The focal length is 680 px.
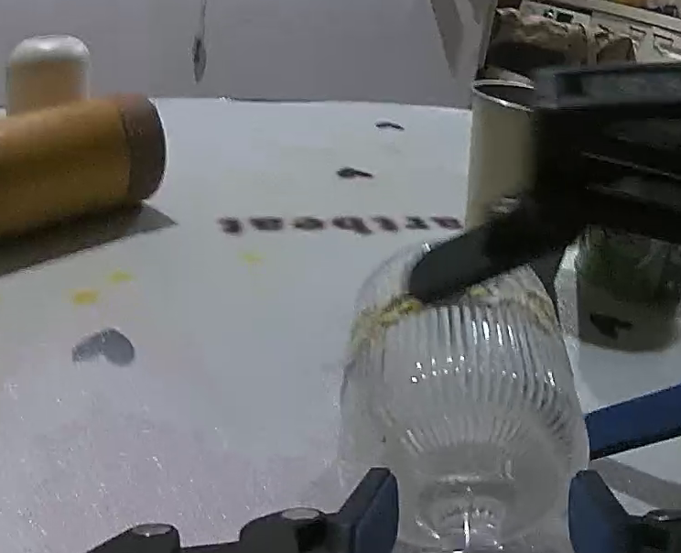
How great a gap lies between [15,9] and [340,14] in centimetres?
63.2

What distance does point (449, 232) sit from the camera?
436mm

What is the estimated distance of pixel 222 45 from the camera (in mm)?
1243

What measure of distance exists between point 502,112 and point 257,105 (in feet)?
1.38

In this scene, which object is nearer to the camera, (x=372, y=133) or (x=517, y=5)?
(x=372, y=133)

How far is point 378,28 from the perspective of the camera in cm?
129.1

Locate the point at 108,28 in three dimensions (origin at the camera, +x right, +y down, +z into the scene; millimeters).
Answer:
(-451, -460, 1175)

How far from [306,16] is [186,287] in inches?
41.00

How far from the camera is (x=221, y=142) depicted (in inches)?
22.48

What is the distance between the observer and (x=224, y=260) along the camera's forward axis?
0.37 metres

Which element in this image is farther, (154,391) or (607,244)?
(607,244)

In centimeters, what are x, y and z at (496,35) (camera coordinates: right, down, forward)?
(32.2, -53.3, 140.5)

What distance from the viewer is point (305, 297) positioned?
0.34 metres

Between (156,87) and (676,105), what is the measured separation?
124.0 centimetres

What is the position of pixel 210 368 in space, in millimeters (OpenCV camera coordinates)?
(-54, 37, 278)

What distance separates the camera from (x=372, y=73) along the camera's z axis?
4.368 feet

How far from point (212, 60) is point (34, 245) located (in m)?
0.97

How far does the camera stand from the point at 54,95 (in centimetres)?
40.3

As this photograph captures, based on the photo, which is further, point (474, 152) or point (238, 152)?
point (238, 152)

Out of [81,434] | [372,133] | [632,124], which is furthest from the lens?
[372,133]

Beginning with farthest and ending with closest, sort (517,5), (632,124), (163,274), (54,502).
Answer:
(517,5) → (163,274) → (54,502) → (632,124)

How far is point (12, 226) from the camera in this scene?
0.35 meters

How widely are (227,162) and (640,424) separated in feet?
1.27
